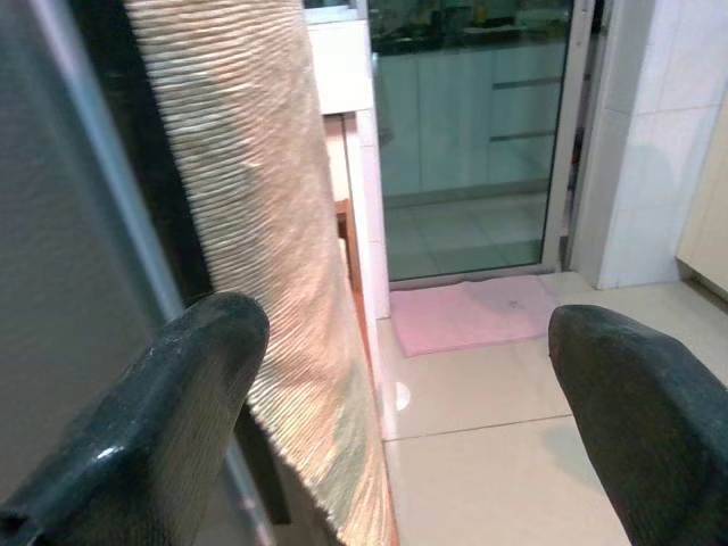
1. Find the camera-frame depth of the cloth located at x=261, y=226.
124 millimetres.
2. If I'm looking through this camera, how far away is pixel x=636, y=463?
71 millimetres.
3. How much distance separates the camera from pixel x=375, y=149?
1100 millimetres.
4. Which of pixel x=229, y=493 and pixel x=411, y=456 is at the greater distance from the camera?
Pixel x=411, y=456.
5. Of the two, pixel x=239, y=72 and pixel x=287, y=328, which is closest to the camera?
Pixel x=239, y=72.
